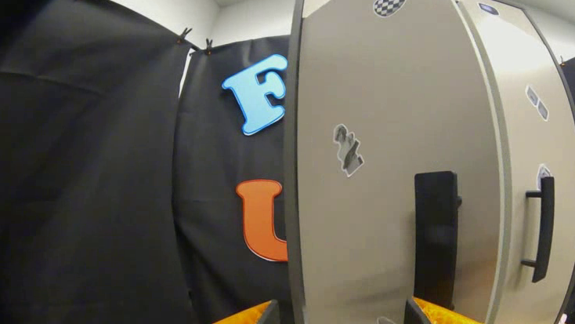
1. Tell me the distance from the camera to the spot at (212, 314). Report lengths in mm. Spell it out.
Eight hundred twenty-four millimetres
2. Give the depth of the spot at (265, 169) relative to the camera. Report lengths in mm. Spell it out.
Eight hundred seventy-eight millimetres
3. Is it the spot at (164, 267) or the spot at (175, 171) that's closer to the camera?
The spot at (164, 267)
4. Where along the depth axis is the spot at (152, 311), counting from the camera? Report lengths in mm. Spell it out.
Six hundred twenty millimetres
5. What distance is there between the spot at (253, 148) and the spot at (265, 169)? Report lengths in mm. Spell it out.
Ninety-six millimetres
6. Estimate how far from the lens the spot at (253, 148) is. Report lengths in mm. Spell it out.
Eight hundred ninety-six millimetres
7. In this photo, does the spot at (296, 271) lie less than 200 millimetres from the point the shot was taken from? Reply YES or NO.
NO
